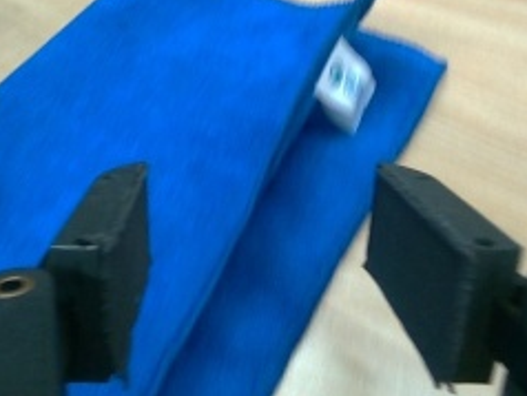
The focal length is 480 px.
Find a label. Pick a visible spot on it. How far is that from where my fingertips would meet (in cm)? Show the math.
Where the fingertips would meet: pixel (256, 195), depth ≈ 11.2 cm
Label: pixel (344, 85), depth ≈ 16.2 cm
Forward = object depth - fingertip depth = 16.2 - 11.2 = 5.0 cm
Right of the fingertips ≈ 3.3 cm
Down from the fingertips ≈ -3.4 cm
Total distance = √(forward² + right² + down²) = √(5.0² + 3.3² + (-3.4)²) = 6.9 cm
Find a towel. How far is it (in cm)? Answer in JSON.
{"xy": [171, 124], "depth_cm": 18.8}
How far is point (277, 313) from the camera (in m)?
0.144
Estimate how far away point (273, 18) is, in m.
0.211
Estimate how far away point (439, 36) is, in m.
0.204
